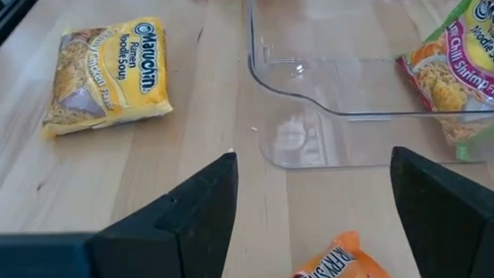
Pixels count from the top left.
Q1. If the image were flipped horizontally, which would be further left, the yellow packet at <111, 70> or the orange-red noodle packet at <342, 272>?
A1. the orange-red noodle packet

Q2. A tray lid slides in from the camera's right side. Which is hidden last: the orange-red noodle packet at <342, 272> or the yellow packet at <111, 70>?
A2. the yellow packet

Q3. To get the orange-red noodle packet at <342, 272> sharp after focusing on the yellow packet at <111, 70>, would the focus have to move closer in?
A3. yes

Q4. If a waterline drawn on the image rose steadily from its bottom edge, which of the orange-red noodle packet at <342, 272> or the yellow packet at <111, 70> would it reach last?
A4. the yellow packet

